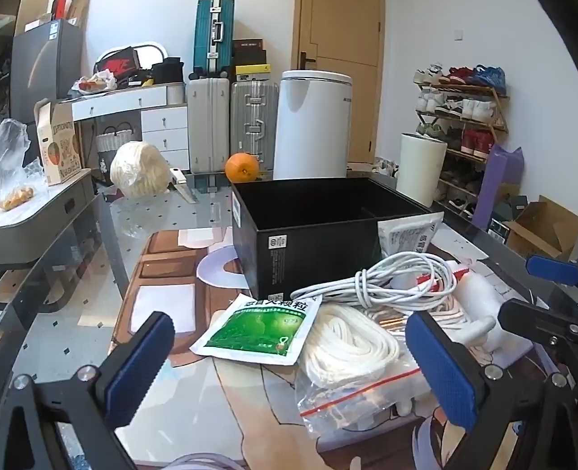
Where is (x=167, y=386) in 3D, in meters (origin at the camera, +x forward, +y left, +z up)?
(0.147, 0.079, -0.098)

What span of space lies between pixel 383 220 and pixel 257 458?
0.198 m

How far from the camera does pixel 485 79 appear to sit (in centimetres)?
105.9

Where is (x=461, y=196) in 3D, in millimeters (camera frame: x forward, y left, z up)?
(1508, -1101, 243)

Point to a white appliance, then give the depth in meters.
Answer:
[315,127], 0.446 meters

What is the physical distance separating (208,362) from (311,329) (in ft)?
0.246

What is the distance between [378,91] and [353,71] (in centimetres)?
33.1

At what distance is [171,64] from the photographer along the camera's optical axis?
1548 millimetres

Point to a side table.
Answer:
(23,222)

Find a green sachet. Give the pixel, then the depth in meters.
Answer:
[261,330], 0.173 meters

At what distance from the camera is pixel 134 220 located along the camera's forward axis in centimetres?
36.8

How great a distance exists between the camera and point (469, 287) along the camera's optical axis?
0.202 m

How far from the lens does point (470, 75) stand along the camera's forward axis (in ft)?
3.902

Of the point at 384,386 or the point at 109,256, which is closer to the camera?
the point at 384,386

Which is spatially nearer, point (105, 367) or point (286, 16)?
point (105, 367)

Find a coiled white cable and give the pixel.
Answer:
(387, 285)

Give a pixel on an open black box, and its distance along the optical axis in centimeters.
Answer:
[320, 226], 20.5 centimeters

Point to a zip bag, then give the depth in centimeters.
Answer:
(351, 348), 15.2 centimeters

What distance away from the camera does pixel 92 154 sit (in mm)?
1847

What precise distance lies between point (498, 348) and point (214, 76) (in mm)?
2047

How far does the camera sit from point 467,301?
7.87 inches

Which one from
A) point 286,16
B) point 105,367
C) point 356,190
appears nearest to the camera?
point 105,367

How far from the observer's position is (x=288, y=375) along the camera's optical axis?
167 millimetres
